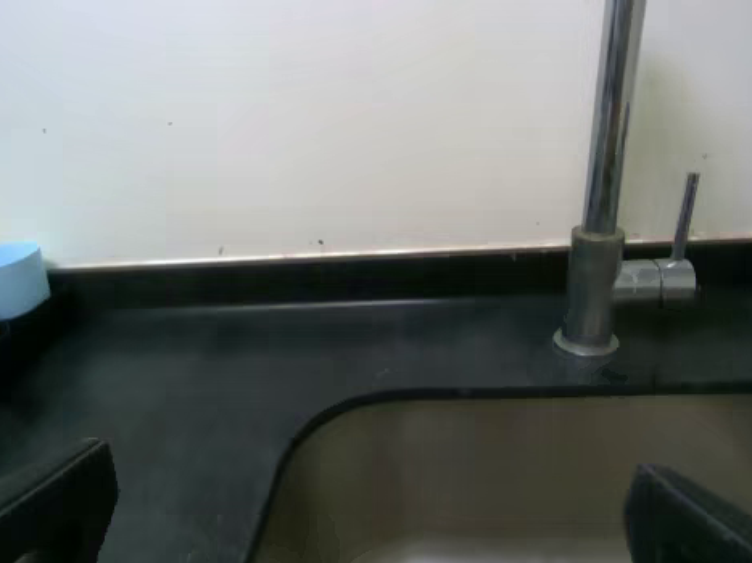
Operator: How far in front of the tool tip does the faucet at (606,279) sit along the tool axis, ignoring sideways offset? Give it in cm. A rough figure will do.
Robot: 29
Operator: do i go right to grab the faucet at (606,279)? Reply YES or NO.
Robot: YES.
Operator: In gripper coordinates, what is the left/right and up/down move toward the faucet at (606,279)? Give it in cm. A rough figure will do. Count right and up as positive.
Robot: (17, -10)
